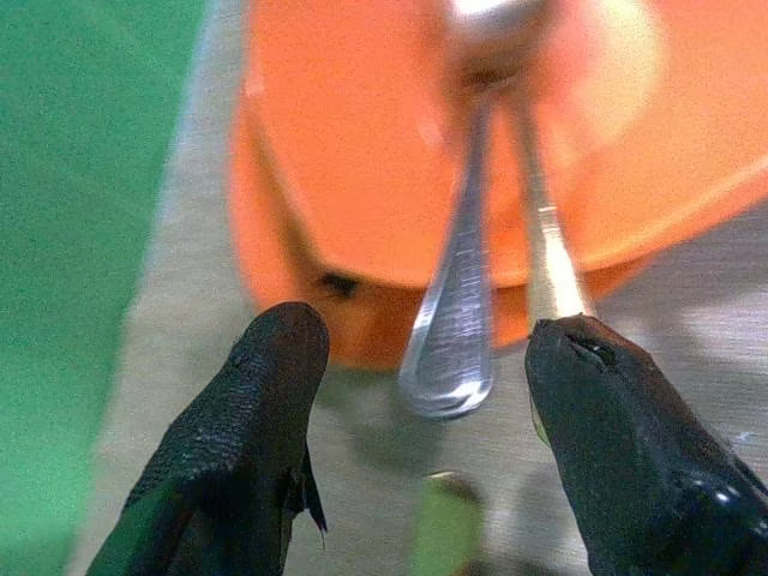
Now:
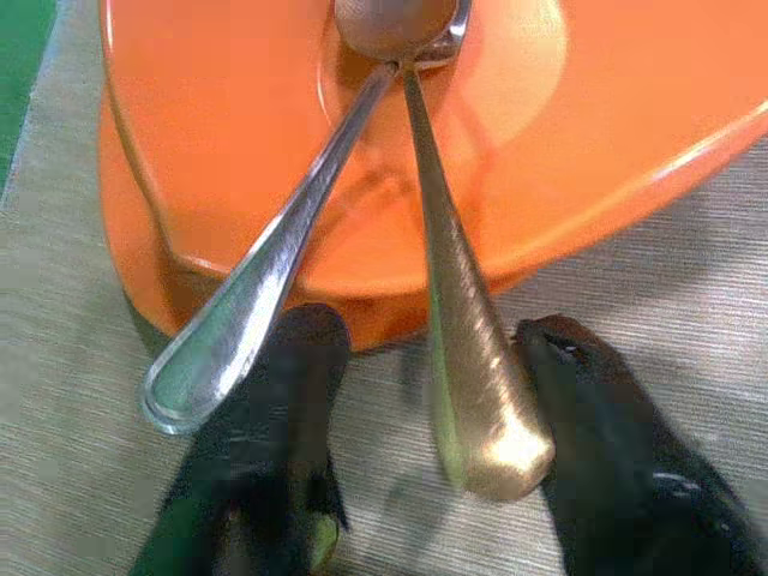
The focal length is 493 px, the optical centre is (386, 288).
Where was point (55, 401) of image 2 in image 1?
hidden
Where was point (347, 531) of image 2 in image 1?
[480, 532]
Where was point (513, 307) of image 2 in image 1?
[624, 307]
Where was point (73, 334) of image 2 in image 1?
[212, 366]
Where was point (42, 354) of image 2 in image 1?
[186, 386]
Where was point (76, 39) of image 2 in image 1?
[203, 116]
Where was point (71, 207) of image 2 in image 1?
[204, 256]
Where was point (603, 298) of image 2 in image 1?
[716, 289]
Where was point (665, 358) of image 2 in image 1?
out of view
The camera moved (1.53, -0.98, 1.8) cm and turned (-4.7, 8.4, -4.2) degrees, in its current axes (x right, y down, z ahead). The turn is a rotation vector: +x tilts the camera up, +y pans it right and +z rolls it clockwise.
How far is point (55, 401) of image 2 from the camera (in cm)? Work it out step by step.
Same point in image 1: hidden, so can't triangulate
Estimated depth ~ 23.6 cm
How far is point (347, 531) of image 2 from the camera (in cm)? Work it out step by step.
Same point in image 1: (480, 532)
Lens distortion: small
Corrected for the turn = (480, 532) rotated by (4.7, -8.4, 4.2) degrees = (389, 484)
Disparity in y = 484 - 531 = -47 px
Pixels from centre = 484 - 288 = 196 px
Depth = (focal length * move down - pixels from centre * move ahead) / disparity = (493 * (-0.98) - 196 * 1.8) / (-47) = (-483.14 - 352.8) / (-47) = -835.94 / (-47) = 17.8 cm
